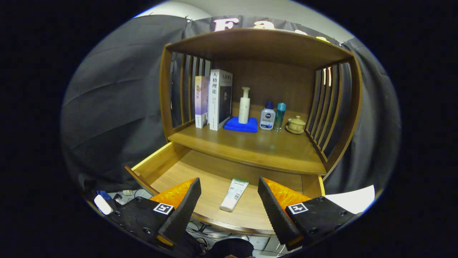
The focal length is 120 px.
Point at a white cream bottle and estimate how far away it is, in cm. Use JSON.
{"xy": [244, 106], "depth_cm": 49.0}
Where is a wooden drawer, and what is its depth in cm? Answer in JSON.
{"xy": [177, 164], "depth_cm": 41.1}
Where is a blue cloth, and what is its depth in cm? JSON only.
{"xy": [248, 127], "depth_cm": 46.5}
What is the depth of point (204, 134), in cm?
42.5
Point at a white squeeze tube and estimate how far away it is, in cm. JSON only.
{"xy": [239, 184], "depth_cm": 32.7}
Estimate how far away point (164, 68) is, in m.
0.28
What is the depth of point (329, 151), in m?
0.25
